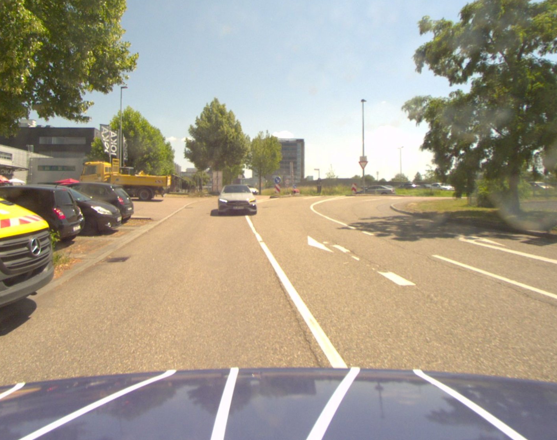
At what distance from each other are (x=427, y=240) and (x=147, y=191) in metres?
19.8

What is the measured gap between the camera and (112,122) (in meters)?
41.7

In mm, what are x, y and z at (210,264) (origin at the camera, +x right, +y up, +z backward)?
(-1475, -919, -7356)

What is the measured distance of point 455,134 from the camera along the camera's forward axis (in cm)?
1284

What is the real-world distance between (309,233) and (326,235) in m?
0.63

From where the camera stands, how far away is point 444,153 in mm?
14615

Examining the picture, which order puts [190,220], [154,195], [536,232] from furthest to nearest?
[154,195] → [190,220] → [536,232]

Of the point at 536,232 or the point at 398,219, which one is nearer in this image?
the point at 536,232

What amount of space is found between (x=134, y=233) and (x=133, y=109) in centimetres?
3862

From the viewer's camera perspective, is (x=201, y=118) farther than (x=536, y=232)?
Yes

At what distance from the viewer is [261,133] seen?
5372cm

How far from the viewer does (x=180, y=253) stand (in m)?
8.52

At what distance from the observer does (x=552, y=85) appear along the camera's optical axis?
39.0 ft

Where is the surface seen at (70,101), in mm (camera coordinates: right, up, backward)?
(-4008, 2251, -6206)

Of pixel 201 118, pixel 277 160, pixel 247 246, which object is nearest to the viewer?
pixel 247 246

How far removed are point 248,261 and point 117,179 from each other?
20.0 metres

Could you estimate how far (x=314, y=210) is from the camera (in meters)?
19.9

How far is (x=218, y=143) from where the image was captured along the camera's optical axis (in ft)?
120

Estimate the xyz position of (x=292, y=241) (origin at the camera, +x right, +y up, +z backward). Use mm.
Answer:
(304, -609, -10516)

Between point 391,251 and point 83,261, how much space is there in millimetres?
7292

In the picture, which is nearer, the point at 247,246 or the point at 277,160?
the point at 247,246

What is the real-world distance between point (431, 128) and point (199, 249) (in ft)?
38.8

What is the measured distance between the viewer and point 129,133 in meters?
41.6
